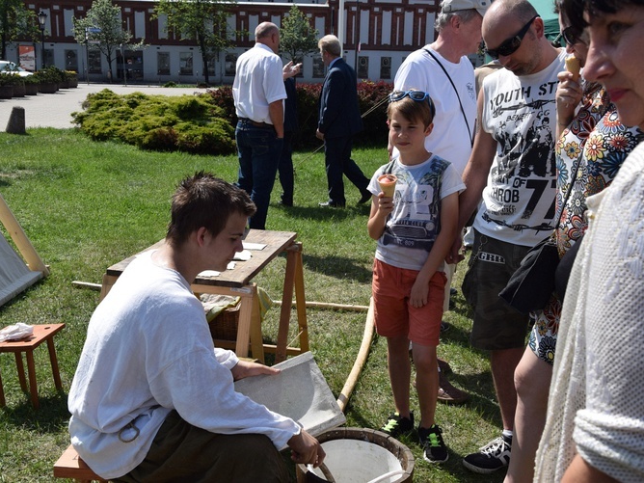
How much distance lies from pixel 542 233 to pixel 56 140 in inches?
529

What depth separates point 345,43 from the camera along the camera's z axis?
5494 cm

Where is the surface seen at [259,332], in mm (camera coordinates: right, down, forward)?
(-343, 499, 3808)

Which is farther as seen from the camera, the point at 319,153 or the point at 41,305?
the point at 319,153

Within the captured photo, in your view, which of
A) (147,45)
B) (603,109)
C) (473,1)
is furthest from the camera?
(147,45)

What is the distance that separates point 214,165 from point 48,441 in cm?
910

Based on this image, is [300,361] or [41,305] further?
[41,305]

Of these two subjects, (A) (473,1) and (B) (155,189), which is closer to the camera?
(A) (473,1)

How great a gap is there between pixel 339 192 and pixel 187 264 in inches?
269

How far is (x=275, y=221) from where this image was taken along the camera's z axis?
8.14 meters

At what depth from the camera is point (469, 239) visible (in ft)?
21.9

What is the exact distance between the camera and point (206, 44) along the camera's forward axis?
50.8 m

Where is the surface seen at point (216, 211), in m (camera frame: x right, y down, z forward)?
(-0.37, -0.10, 2.42)

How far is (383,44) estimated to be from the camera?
55645mm

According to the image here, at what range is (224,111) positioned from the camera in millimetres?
15671

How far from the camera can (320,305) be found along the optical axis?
545 cm

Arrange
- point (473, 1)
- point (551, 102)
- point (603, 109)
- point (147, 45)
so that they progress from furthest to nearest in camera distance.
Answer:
point (147, 45) → point (473, 1) → point (551, 102) → point (603, 109)

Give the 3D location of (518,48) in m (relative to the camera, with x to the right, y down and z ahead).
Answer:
(0.78, -0.77, 2.76)

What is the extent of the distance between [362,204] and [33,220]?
13.6 feet

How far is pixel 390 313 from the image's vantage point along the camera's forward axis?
3332 millimetres

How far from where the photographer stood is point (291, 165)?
908 centimetres

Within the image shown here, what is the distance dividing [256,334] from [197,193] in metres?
1.51

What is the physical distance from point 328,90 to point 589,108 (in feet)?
22.4
